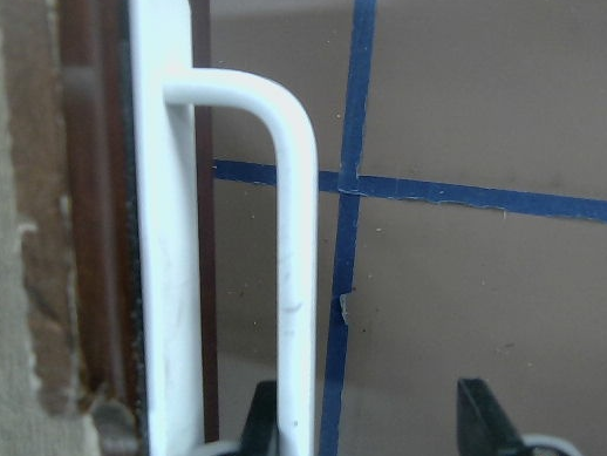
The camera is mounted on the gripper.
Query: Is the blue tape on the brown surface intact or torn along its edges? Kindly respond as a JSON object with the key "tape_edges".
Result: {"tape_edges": "torn"}
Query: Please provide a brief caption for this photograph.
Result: White bar handle beside a taped brown surface
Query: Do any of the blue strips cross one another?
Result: Yes, they do.
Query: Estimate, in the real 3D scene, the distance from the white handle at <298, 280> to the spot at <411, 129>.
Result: 0.141 m
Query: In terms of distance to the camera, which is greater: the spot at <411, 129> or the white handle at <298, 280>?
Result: The spot at <411, 129>
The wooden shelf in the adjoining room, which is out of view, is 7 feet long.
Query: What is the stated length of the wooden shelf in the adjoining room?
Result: The wooden shelf is stated to be 7 feet long.
